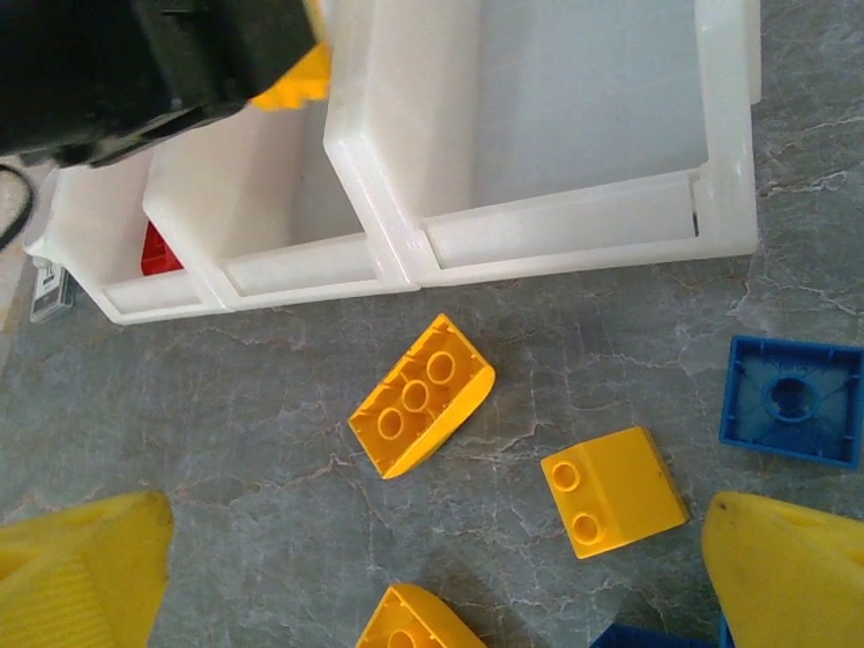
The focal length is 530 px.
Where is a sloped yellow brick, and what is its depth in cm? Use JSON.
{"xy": [421, 394], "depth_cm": 21.7}
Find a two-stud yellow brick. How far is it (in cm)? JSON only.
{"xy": [614, 490], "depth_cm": 16.1}
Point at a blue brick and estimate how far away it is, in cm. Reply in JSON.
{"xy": [793, 400], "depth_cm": 14.8}
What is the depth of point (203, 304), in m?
0.287
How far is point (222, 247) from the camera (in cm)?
26.5
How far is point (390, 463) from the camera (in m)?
0.212
